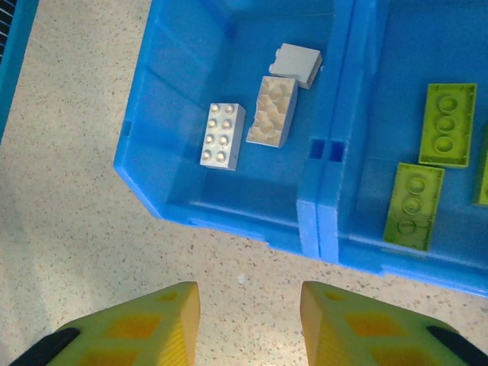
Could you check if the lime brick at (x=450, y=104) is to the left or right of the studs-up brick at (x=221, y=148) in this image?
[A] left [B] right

B

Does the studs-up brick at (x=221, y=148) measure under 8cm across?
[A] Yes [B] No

A

